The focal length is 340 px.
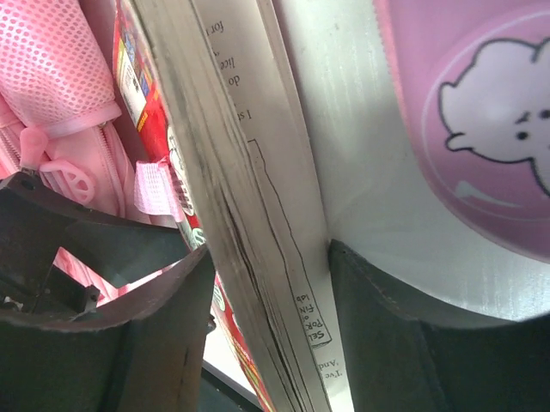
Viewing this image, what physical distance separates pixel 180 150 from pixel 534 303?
4.97 inches

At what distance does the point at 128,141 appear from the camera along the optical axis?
8.94 inches

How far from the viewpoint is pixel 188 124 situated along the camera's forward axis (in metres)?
0.107

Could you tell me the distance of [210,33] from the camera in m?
0.109

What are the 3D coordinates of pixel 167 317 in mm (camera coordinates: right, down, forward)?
(-27, 26, 81)

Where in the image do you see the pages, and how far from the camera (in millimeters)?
(250, 197), 123 millimeters

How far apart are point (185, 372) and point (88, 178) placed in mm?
175

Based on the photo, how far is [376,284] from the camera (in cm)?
9.3

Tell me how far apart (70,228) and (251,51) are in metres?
0.171

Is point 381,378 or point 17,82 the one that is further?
point 17,82

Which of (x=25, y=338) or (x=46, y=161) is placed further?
(x=46, y=161)

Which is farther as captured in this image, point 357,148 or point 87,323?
point 357,148

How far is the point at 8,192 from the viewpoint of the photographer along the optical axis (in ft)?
0.617

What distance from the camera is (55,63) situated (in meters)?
0.177

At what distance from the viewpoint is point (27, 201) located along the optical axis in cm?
19.3

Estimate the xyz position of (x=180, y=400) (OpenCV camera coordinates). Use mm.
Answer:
(-27, 54, 92)

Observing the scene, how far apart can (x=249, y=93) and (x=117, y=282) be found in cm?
19.2

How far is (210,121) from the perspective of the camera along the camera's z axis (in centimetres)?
11.0
